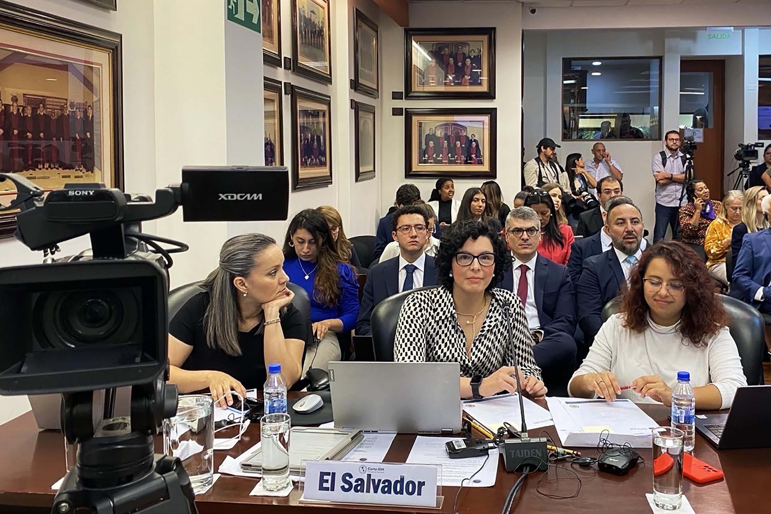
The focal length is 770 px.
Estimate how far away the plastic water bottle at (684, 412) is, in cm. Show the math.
Opposite edges: (684, 371), (684, 451)
Physical span: about 21.1 cm
Apparent span = 451 - 371 = 80 px
Distance from the camera = focal length * physical span / apparent span = 770 * 21.1 / 80 = 203.1 cm
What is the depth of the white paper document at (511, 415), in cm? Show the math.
Opposite edges: (470, 416), (547, 409)
Physical span: about 22.7 cm
Apparent span = sqrt((547 - 470)^2 + (416 - 409)^2) = 77 px
Distance from the camera = focal length * physical span / apparent span = 770 * 22.7 / 77 = 227.0 cm
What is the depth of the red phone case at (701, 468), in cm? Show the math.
Opposite edges: (683, 457), (723, 478)
Physical span: about 10.6 cm
Apparent span = sqrt((723 - 683)^2 + (478 - 457)^2) = 45 px
Distance from the camera = focal length * physical span / apparent span = 770 * 10.6 / 45 = 181.4 cm
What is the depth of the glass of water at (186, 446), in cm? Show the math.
Opposite edges: (197, 394), (196, 495)
Physical span: about 23.9 cm
Apparent span = sqrt((197 - 196)^2 + (495 - 394)^2) = 101 px
Distance from the camera = focal length * physical span / apparent span = 770 * 23.9 / 101 = 182.2 cm
